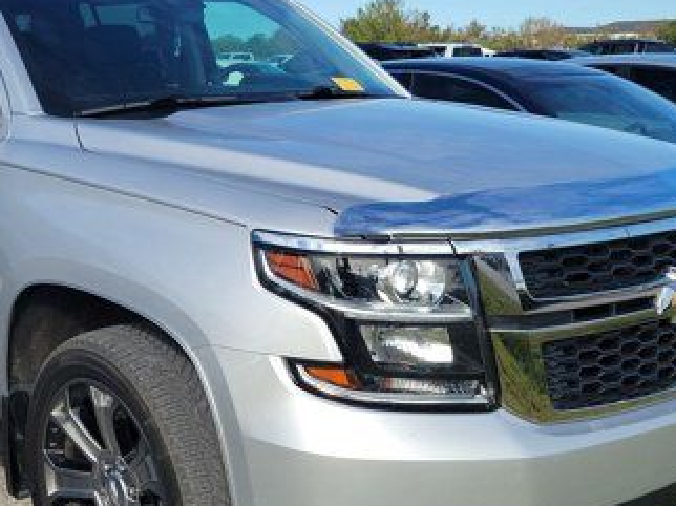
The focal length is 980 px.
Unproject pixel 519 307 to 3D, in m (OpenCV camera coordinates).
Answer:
(0.37, 0.11, 2.08)

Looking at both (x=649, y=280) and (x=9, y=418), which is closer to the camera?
(x=649, y=280)

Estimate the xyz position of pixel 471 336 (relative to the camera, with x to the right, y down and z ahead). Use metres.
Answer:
(0.27, 0.17, 2.05)

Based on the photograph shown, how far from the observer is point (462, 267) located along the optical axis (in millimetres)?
2045

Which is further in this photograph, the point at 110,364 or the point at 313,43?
the point at 313,43

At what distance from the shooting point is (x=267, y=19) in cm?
384

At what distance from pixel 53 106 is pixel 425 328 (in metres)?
1.40

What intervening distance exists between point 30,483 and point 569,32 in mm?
59452

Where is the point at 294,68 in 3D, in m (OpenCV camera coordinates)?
(-0.16, -0.67, 3.57)

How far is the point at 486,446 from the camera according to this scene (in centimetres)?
202

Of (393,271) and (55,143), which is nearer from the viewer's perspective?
(393,271)

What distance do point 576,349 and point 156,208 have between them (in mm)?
992

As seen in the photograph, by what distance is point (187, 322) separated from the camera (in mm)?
2158

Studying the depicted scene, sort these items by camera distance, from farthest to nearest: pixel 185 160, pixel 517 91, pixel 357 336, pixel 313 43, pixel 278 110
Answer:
pixel 517 91 > pixel 313 43 > pixel 278 110 > pixel 185 160 > pixel 357 336

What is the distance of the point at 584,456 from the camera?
212 centimetres

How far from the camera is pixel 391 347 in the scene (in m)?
2.03

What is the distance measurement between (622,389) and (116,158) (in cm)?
134

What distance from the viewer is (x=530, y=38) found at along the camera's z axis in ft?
183

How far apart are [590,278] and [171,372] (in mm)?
953

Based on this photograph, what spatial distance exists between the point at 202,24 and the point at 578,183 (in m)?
1.74

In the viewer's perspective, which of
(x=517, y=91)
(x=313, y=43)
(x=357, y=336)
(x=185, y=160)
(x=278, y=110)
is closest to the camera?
(x=357, y=336)

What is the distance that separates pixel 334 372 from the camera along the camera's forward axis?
79.4 inches

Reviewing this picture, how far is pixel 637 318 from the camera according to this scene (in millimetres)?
2272
